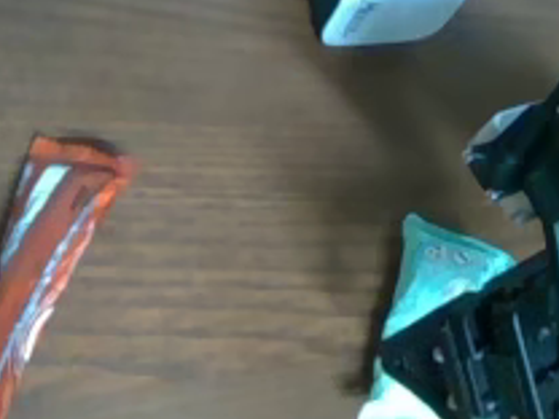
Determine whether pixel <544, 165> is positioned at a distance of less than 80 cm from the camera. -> yes
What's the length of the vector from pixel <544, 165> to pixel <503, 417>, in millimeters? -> It comes to 100 mm.
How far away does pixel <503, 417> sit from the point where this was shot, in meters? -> That's 0.338 m.
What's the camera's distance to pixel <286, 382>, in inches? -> Pixel <286, 382> sits about 18.3 in away.
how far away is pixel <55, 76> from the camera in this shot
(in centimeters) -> Somewhere near 46.1 cm.
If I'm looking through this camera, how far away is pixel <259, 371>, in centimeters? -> Estimated at 46.2 cm.
